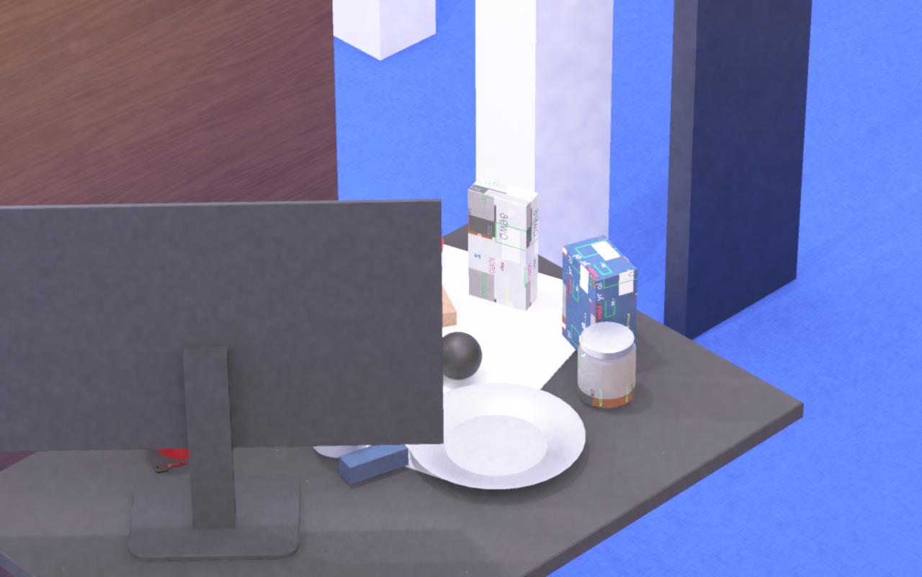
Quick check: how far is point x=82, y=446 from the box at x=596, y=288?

~0.75 meters

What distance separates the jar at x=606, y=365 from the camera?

~4.78 meters

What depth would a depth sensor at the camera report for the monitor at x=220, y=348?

~4.46 meters

